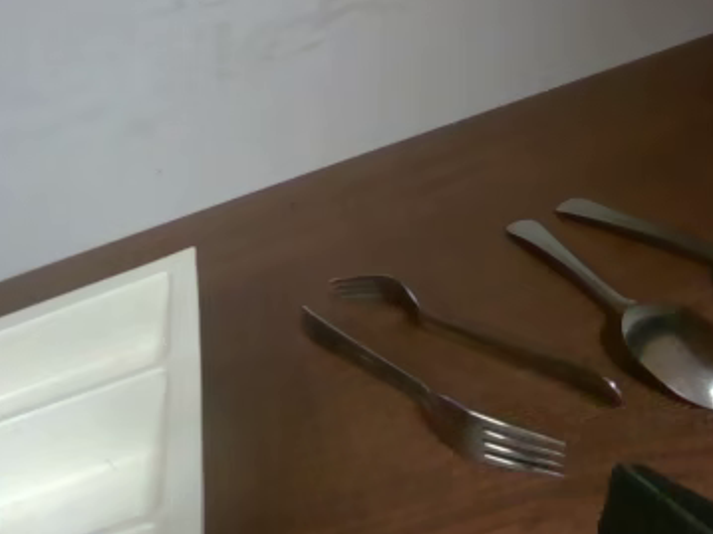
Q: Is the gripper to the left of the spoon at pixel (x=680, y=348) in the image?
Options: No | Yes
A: Yes
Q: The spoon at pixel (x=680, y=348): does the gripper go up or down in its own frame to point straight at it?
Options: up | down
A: down
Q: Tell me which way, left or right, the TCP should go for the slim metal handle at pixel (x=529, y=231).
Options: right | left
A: right
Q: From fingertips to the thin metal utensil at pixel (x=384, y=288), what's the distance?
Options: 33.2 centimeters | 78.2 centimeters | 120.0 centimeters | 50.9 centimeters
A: 33.2 centimeters
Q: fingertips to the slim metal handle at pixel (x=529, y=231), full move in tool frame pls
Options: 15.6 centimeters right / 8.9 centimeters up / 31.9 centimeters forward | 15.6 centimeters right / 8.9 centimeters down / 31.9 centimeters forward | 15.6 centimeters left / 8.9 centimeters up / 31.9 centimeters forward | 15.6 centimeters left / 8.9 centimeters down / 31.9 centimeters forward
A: 15.6 centimeters right / 8.9 centimeters down / 31.9 centimeters forward
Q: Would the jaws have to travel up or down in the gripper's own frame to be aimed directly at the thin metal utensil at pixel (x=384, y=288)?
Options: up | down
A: down
